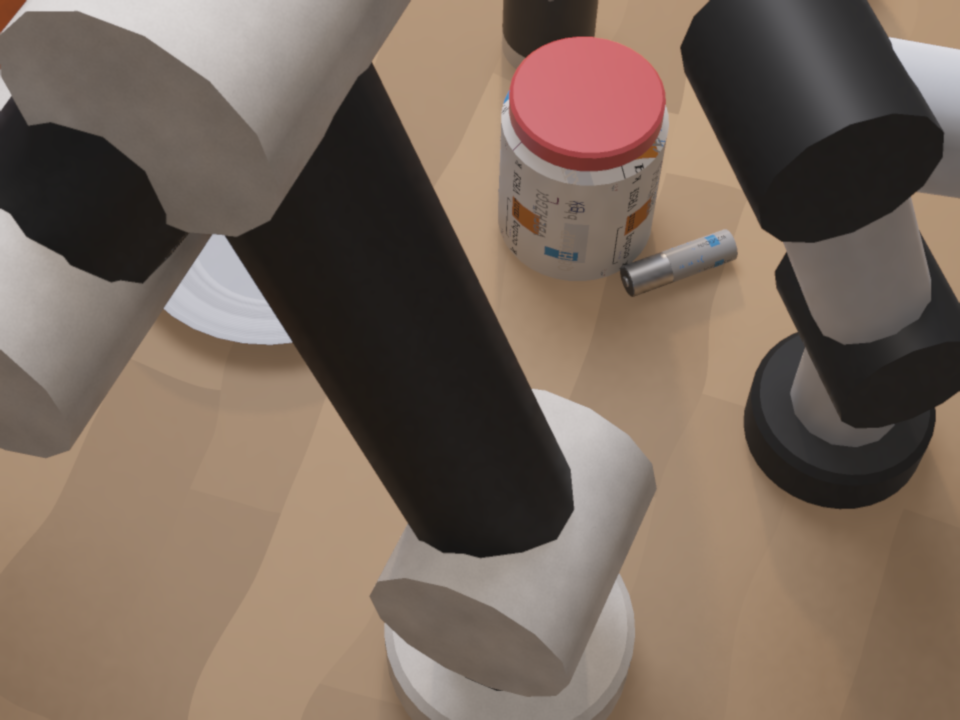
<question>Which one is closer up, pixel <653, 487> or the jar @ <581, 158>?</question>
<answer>Pixel <653, 487>.</answer>
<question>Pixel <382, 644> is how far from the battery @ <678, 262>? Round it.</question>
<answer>11 inches.</answer>
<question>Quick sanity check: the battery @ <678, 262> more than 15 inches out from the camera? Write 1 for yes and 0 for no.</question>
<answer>1</answer>
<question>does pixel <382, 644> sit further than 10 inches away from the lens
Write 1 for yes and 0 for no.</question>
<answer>1</answer>
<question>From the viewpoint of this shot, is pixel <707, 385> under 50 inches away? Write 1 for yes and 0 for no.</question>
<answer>1</answer>
